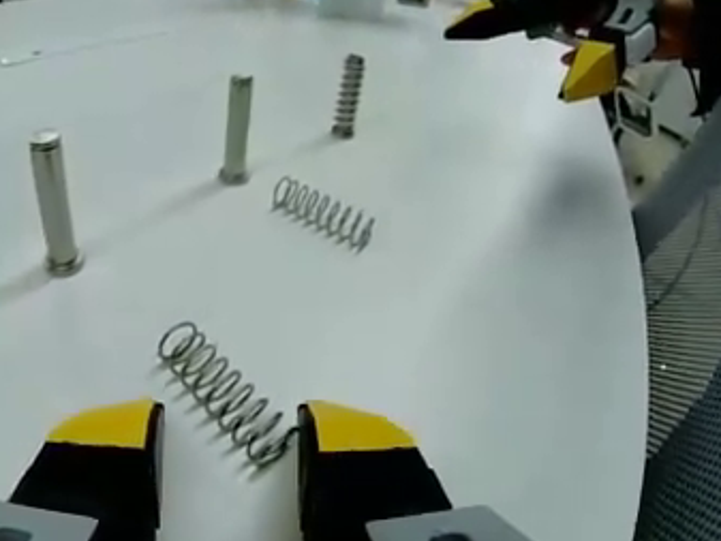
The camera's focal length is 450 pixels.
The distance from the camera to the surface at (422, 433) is 0.143 metres.
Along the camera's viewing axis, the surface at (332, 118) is 0.339 metres out.
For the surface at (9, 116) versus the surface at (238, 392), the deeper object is the surface at (9, 116).
